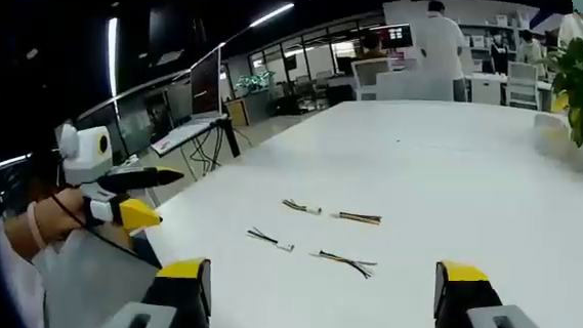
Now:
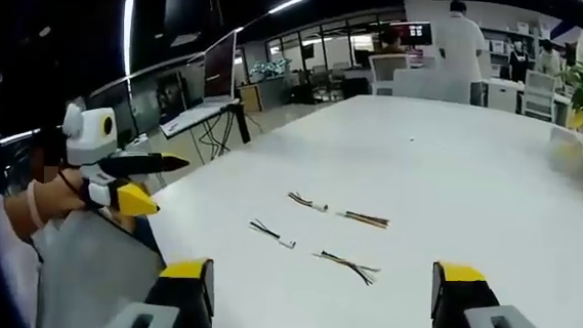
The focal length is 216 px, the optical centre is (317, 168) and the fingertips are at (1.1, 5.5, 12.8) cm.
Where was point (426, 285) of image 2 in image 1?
[429, 284]
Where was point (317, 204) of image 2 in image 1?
[311, 208]
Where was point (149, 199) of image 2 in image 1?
[151, 211]
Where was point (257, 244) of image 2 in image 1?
[255, 250]
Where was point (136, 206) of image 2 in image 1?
[139, 220]
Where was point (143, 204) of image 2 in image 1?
[146, 217]
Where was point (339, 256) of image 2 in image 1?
[337, 255]
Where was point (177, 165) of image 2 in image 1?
[174, 178]
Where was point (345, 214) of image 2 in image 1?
[339, 214]
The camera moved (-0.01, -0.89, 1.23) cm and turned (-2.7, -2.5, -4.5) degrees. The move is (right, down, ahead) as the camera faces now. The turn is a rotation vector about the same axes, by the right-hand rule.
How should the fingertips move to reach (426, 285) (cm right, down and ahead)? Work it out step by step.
Same point in image 1: (429, 284)
Lens distortion: too large to triangulate
Depth by eye ≈ 19.3 cm
Right of the camera ≈ 12.2 cm
Down from the camera ≈ 13.1 cm
Offset = (right, down, depth) - fingertips = (12.2, 13.1, 19.3) - (1.1, 5.5, 12.8) = (11.1, 7.6, 6.5) cm
Would the fingertips close on that exact spot? no
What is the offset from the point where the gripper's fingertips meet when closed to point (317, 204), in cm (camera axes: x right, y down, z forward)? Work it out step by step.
Same point in image 1: (311, 208)
Lens distortion: small
Without the rotation = (311, 208) rotated by (2.7, 2.5, 4.5) degrees = (318, 197)
Shift in y = 197 - 204 = -7 px, too small to triangulate
Depth by eye ≈ 36.1 cm
Right of the camera ≈ -0.1 cm
Down from the camera ≈ 6.2 cm
Offset = (right, down, depth) - fingertips = (-0.1, 6.2, 36.1) - (1.1, 5.5, 12.8) = (-1.2, 0.7, 23.3) cm
Would the fingertips close on that exact spot? no
